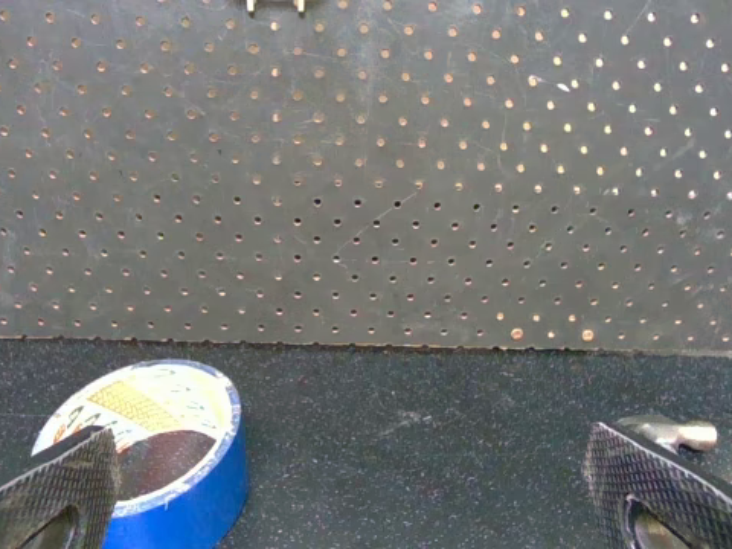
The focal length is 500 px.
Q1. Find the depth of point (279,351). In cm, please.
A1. Roughly 35.0 cm from the viewpoint.

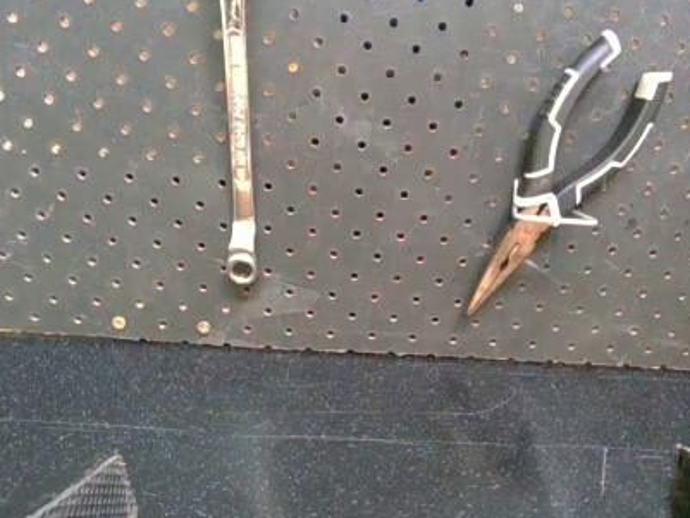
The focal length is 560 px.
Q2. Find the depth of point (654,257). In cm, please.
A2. Roughly 33.0 cm from the viewpoint.

